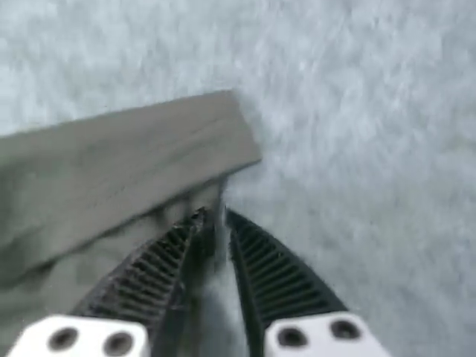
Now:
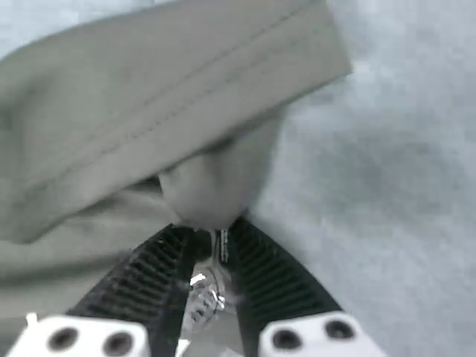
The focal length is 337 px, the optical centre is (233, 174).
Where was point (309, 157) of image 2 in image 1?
hidden
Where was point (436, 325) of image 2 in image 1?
out of view
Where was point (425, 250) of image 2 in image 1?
out of view
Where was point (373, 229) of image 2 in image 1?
out of view
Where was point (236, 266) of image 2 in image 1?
on the gripper
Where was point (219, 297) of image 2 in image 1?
out of view
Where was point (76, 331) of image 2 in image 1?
on the gripper
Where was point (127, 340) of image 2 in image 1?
on the gripper
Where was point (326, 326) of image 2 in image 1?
on the gripper
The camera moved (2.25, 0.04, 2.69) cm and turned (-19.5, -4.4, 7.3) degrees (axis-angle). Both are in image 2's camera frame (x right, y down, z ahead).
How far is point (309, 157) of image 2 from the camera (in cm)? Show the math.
In image 1: hidden, so can't triangulate
Depth by eye ≈ 11.3 cm
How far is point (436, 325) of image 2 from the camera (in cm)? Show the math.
In image 1: out of view, so can't triangulate
Depth by eye ≈ 15.3 cm
